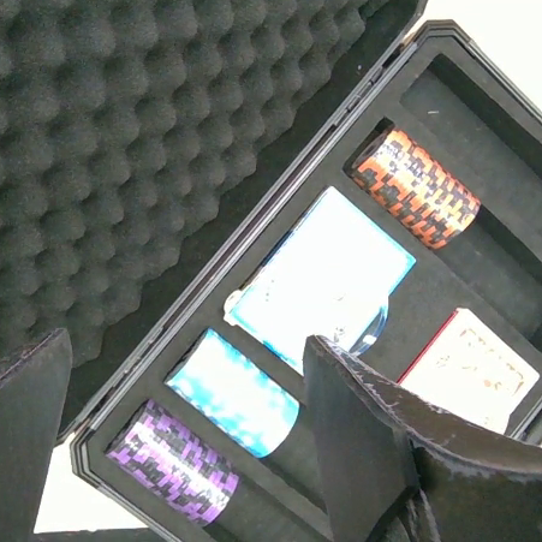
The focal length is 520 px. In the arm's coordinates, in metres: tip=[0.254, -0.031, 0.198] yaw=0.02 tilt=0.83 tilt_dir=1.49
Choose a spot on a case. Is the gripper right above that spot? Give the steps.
Case: pixel (540, 268)
Going straight down, the gripper lands at: (169, 298)
Error right in the image ≈ 0.227 m
Error up in the image ≈ 0.015 m
Image right, in the arm's axes = (cos(yaw), sin(yaw)) = (cos(0.02), sin(0.02)) = (1.000, 0.020)
Image up, in the arm's axes = (-sin(yaw), cos(yaw)) = (-0.020, 1.000)
Move = error right × image right + error up × image up = 0.227 × (1.000, 0.020) + 0.015 × (-0.020, 1.000) = (0.227, 0.020) m
New position = tip + move = (0.254, -0.031) + (0.227, 0.020) = (0.481, -0.011) m
Distance to move = √(0.227² + 0.020²) = 0.228 m
Lined up (within 0.02 m)? 0.228 ≥ 0.02, so no
